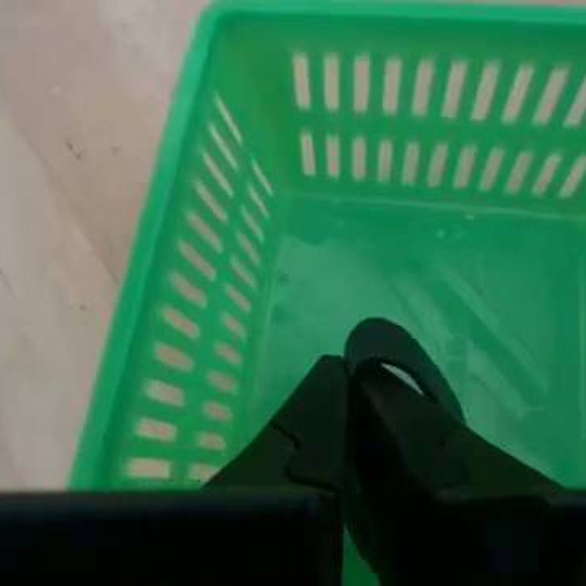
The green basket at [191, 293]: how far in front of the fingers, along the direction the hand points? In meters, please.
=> 0.007 meters
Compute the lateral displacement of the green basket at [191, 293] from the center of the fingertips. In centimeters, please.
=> Left by 3.4 centimeters
